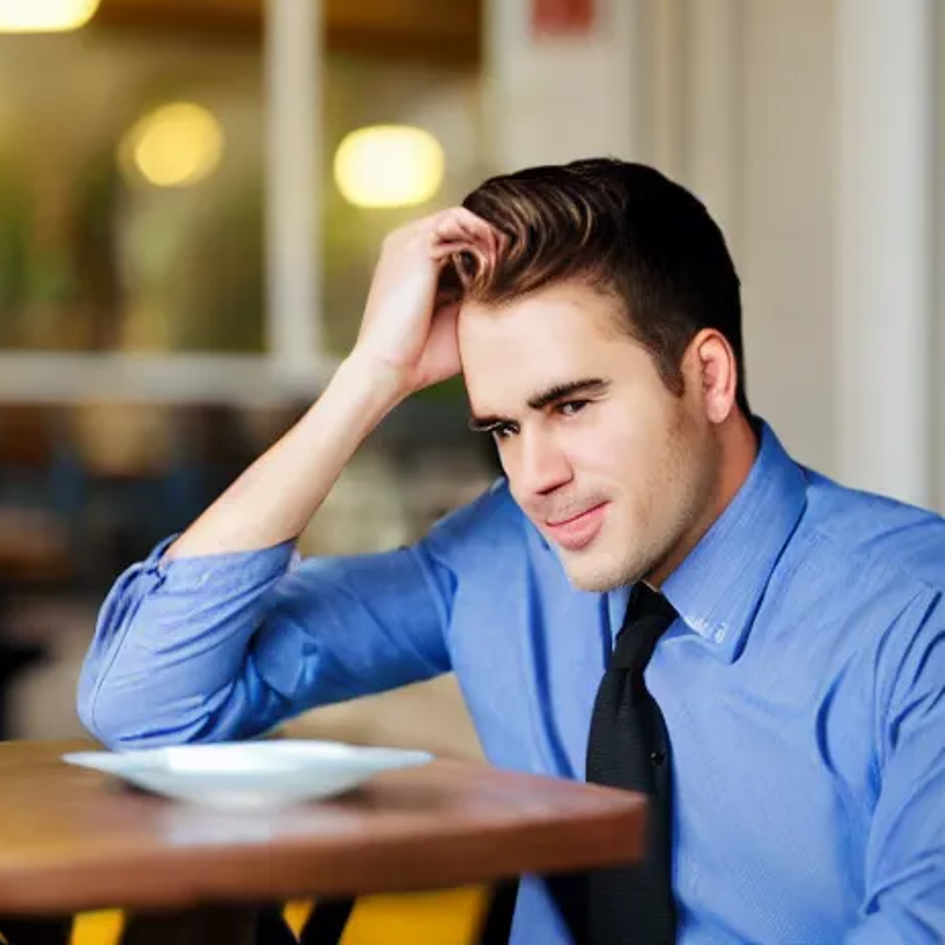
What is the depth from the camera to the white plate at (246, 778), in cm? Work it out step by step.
Edge pixels: (62, 760), (432, 760)
True size parallel to the image plane ≈ 26.6 cm
Size in pixels = 432 - 62 = 370 px
Focal length ≈ 2130 px
Distance = focal length * true size / size in pixels = 2130 * 26.6 / 370 = 153.1 cm
